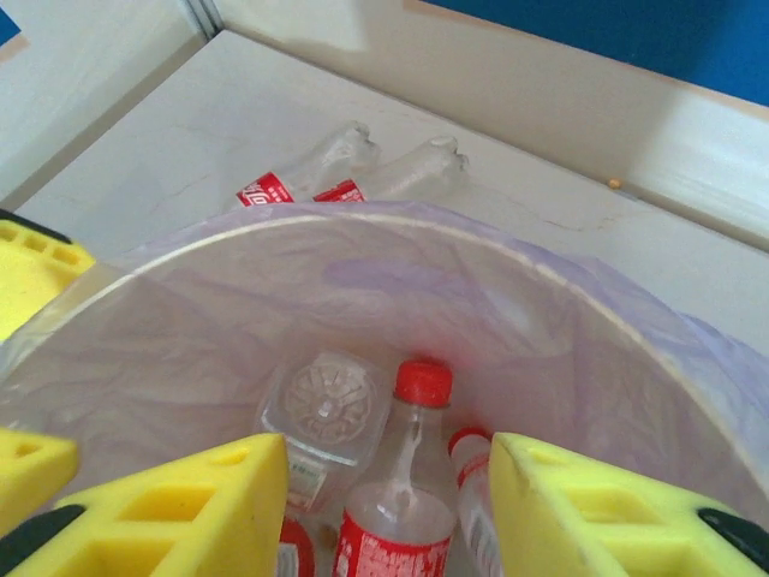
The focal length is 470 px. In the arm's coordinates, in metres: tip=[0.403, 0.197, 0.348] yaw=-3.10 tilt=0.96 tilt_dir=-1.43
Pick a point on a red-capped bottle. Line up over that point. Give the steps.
Red-capped bottle: pixel (409, 481)
Spot straight below the gripper: (432, 505)
Gap right in the picture ≈ -0.012 m
Gap up in the picture ≈ 0.011 m
Picture right, in the arm's axes = (cos(yaw), sin(yaw)) = (cos(-3.10), sin(-3.10)) = (-0.999, -0.042)
Picture up, in the arm's axes = (-sin(yaw), cos(yaw)) = (0.042, -0.999)
Move = gap right * picture right + gap up * picture up = -0.012 * (-0.999, -0.042) + 0.011 * (0.042, -0.999) = (0.012, -0.010) m
New position = tip + move = (0.403, 0.197) + (0.012, -0.010) = (0.415, 0.187) m
Length of the move = sqrt(0.012^2 + (-0.010)^2) = 0.016 m
Lined up already (within 0.02 m)? 0.016 < 0.02, so yes
